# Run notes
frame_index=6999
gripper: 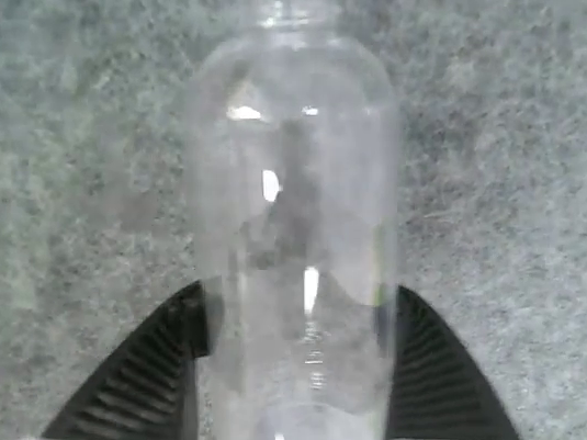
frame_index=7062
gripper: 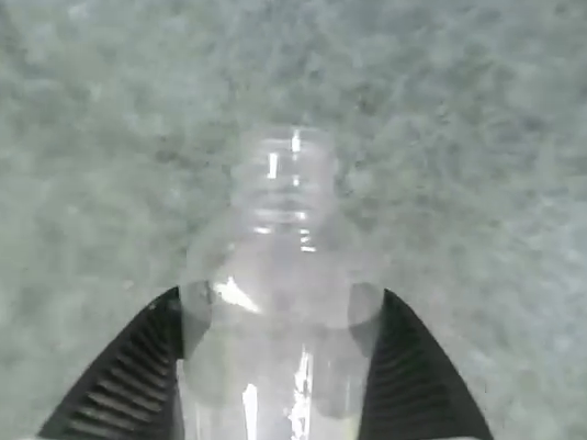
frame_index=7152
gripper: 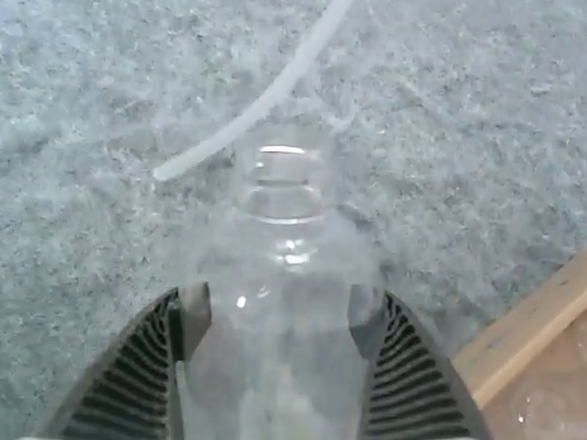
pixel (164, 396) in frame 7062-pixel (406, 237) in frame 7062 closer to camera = pixel (164, 396) in frame 7062
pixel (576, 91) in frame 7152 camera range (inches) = 11
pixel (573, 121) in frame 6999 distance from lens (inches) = 5
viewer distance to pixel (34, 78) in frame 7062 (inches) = 5
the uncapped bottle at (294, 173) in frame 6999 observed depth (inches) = 5
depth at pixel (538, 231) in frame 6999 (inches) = 6
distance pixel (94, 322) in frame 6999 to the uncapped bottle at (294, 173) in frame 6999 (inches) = 3
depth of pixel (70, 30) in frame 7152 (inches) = 9
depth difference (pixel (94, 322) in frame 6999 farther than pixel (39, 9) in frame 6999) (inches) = 1
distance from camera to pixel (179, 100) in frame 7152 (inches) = 9
